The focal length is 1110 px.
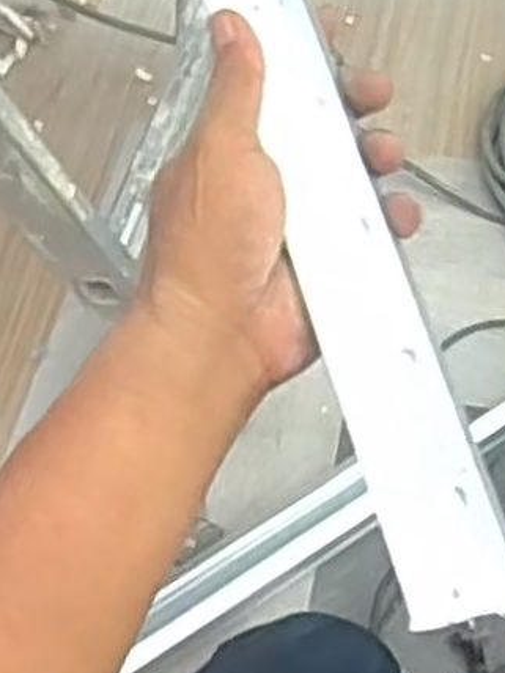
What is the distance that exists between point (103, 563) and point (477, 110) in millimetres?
927

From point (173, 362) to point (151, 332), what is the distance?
0.043 ft

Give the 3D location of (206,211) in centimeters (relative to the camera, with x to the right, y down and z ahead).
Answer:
(-1.6, -4.3, 38.4)

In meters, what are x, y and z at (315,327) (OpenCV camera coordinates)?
(0.023, -0.003, 0.410)

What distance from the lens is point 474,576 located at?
372mm

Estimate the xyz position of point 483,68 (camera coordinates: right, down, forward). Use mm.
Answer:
(265, -308, 1237)

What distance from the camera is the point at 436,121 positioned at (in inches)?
47.65

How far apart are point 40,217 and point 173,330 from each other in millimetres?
441

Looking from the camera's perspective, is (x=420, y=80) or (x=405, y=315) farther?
(x=420, y=80)

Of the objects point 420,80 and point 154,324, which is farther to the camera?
point 420,80

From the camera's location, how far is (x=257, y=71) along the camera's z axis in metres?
0.42

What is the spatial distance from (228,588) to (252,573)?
0.075 feet

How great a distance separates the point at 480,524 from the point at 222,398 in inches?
4.00

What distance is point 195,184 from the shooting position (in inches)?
15.14

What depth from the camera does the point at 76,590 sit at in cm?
38.7

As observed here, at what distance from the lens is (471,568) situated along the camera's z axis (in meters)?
0.37

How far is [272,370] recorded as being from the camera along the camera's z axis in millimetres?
412

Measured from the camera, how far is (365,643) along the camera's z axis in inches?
30.89

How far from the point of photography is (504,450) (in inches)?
38.51

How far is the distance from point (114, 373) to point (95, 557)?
0.06m
